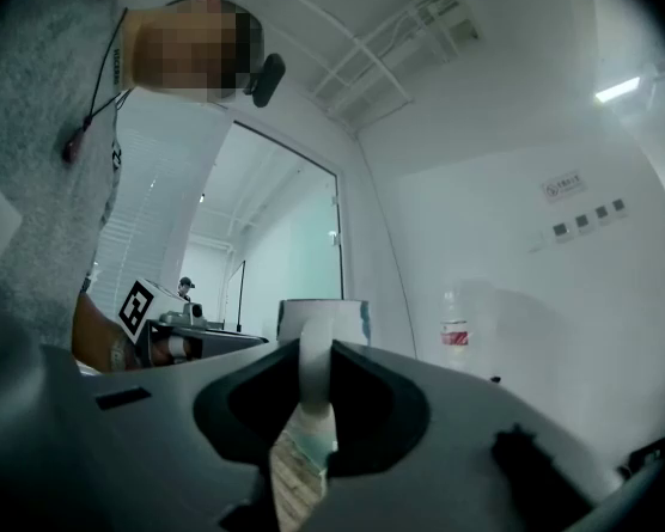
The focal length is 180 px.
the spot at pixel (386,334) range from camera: 1117mm
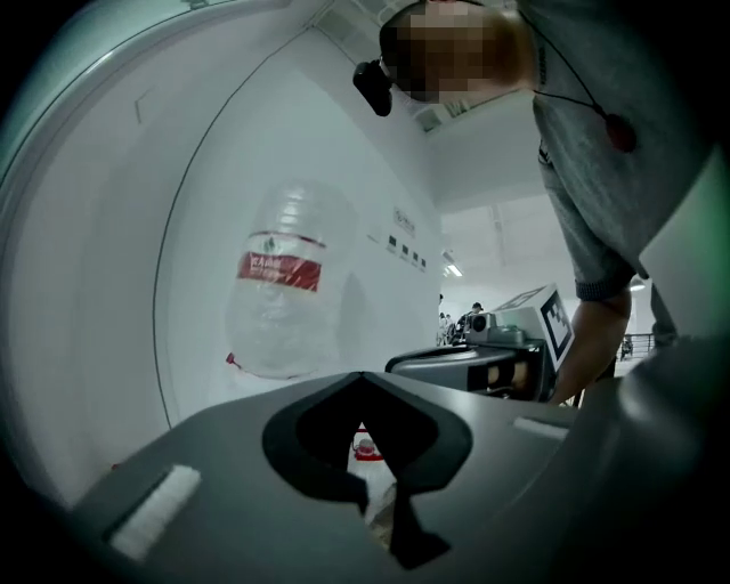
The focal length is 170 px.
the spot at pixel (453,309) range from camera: 5100mm
